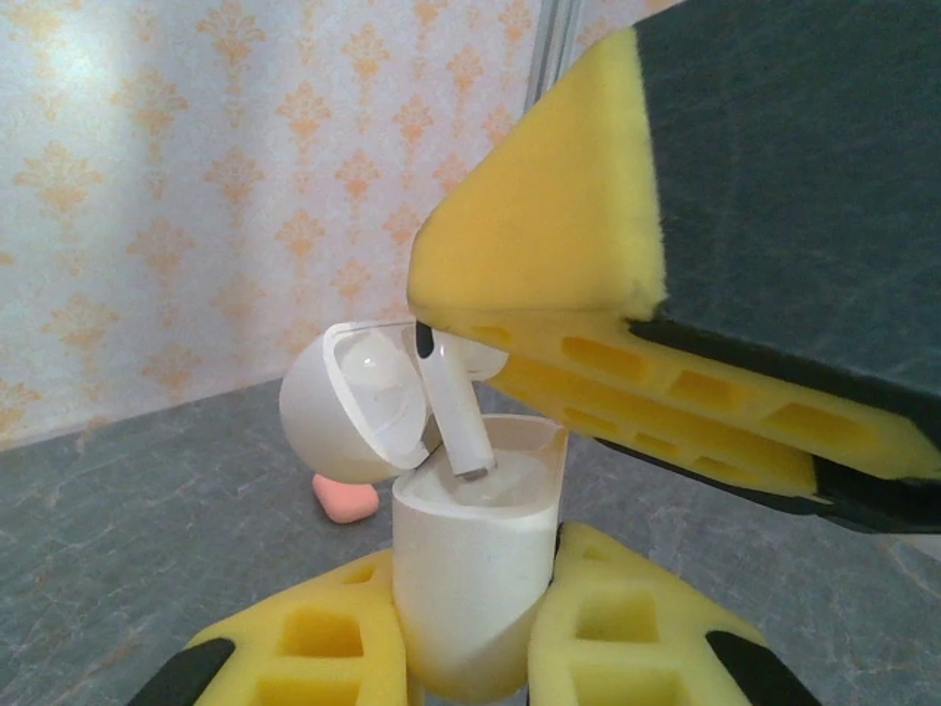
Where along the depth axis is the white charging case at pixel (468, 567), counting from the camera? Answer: 6.4 cm
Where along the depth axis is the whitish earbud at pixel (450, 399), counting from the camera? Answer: 7.5 cm
